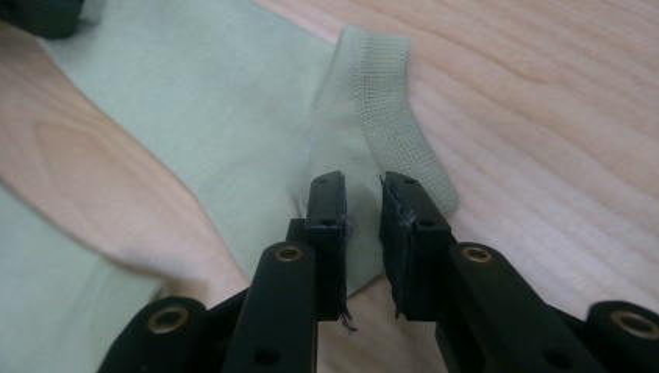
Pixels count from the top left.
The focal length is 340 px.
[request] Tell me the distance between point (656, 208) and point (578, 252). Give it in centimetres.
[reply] It comes to 3.1 centimetres.
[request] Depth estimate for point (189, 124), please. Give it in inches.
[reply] 4.4 inches or so.
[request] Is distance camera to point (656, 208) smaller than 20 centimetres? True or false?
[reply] true
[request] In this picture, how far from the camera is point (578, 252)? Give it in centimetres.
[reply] Roughly 10.7 centimetres from the viewpoint.
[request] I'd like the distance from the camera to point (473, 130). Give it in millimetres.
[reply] About 122 millimetres from the camera.
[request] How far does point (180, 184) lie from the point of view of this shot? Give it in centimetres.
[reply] Somewhere near 11.4 centimetres.
